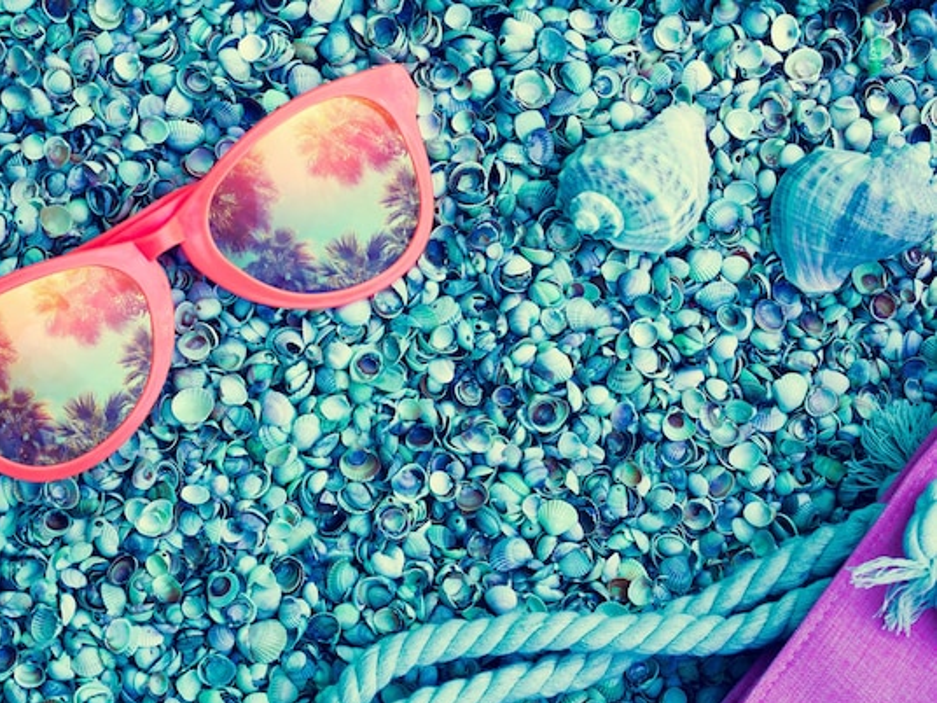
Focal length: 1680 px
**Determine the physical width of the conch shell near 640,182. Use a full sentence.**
The conch shell near 640,182 is roughly 3.8cm across.

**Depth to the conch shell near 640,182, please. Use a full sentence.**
Seen from the camera, the conch shell near 640,182 lies at a depth of 40.9cm.

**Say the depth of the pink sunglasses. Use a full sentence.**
The depth of the pink sunglasses is 39.6cm.

